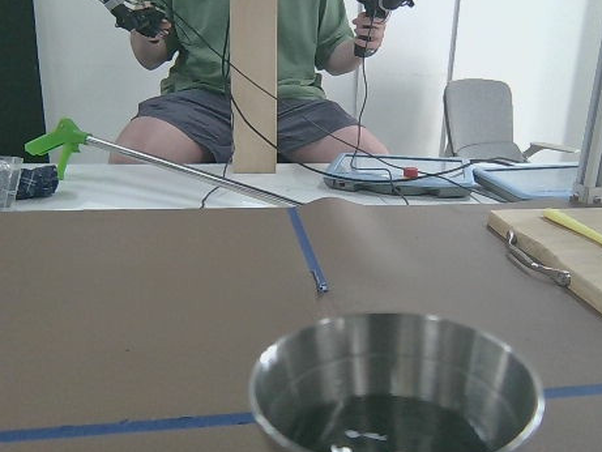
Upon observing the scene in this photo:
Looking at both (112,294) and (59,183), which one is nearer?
(112,294)

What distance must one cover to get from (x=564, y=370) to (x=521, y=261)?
0.620 ft

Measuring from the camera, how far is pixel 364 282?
20.47 inches

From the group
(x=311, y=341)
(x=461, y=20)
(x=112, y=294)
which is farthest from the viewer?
(x=461, y=20)

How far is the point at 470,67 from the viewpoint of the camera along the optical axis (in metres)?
2.657

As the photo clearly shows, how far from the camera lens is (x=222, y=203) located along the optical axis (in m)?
1.088

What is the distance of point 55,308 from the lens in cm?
46.5

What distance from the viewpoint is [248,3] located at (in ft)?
4.005

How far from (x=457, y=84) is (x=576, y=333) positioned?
191.7 cm

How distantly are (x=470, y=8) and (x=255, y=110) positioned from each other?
1684mm

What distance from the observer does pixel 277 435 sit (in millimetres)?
188

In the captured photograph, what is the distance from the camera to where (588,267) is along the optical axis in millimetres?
512

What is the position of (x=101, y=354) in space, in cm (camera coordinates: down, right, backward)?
(8.5, -13.1, -40.5)

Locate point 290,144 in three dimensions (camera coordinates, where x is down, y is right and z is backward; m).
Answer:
(-0.213, -0.026, -1.594)

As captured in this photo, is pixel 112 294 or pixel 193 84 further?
pixel 193 84

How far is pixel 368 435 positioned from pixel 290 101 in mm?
1450

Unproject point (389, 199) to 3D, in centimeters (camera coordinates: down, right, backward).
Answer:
(-5.0, 16.8, -113.8)

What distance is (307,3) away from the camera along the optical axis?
1.663m

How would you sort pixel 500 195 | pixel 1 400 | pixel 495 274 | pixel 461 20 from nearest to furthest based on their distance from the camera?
pixel 1 400 → pixel 495 274 → pixel 500 195 → pixel 461 20

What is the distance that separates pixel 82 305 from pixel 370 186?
0.778 m

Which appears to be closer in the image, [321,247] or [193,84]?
[321,247]

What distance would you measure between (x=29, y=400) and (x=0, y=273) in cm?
20.6

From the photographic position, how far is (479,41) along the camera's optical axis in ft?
8.620
